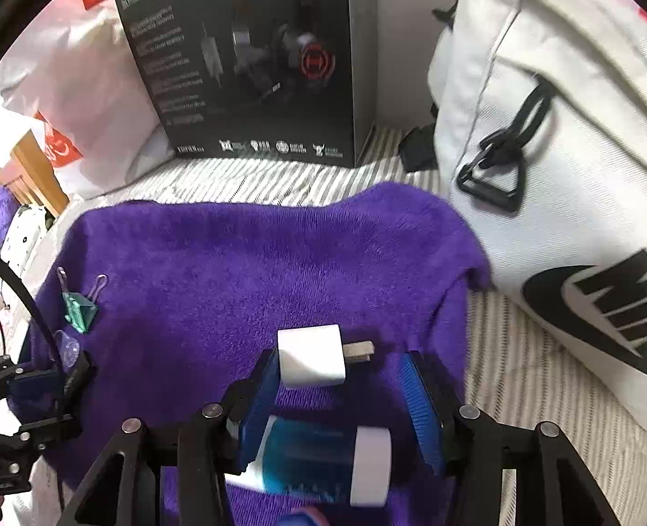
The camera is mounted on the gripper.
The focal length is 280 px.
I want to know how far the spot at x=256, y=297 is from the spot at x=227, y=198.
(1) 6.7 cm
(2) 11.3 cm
2
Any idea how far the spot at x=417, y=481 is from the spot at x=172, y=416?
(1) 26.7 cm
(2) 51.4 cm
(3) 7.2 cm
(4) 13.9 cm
4
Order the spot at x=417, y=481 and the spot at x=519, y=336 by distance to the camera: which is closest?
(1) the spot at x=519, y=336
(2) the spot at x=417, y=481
2
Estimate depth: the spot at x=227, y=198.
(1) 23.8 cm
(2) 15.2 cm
1
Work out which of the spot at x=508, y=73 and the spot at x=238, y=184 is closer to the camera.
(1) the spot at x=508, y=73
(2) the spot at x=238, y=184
1
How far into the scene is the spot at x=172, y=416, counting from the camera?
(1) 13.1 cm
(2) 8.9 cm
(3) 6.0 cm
1
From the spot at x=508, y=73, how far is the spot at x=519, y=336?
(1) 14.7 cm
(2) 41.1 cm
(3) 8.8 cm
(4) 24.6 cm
1
